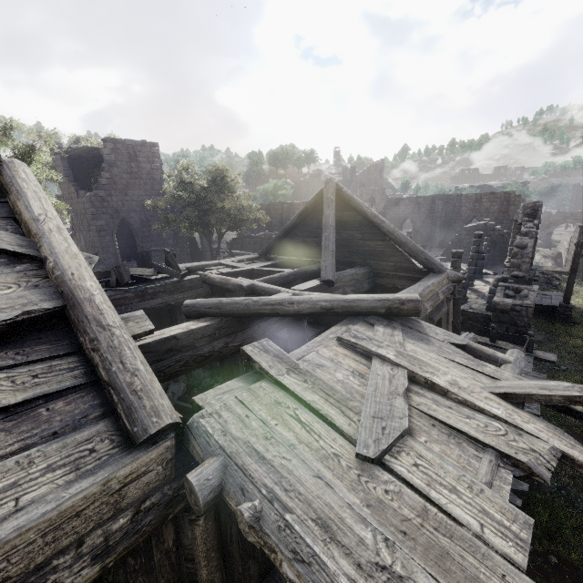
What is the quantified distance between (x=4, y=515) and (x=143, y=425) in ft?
3.29

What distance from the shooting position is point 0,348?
3.01m

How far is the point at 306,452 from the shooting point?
2.81 m

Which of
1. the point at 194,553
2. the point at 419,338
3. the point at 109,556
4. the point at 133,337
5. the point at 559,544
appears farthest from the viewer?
the point at 559,544

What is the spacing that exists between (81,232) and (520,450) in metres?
29.2

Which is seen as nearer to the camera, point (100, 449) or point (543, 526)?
point (100, 449)

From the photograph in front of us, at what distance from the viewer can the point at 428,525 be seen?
2.33 meters

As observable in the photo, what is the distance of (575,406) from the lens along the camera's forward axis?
3826mm

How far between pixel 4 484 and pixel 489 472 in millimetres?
4173

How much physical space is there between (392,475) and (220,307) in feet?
14.4

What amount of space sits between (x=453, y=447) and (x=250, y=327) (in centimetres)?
452

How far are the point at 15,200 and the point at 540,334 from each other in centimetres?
2069

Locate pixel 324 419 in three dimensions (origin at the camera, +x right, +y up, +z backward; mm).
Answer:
(364, -1403, -3195)

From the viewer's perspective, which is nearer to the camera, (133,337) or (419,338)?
(133,337)

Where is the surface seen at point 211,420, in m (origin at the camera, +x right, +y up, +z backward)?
(-0.84, -1.35, -3.05)

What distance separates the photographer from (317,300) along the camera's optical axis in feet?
19.2

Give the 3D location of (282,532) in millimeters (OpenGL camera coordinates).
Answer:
(-66, -1845, -2232)

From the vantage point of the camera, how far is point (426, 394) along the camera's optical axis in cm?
372

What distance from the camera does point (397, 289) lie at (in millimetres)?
10484

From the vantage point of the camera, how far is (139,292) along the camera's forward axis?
28.2 ft

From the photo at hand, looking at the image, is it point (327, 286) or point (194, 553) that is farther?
point (327, 286)

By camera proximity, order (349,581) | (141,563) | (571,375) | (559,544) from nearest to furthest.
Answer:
(349,581) → (141,563) → (559,544) → (571,375)

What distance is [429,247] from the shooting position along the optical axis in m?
40.2
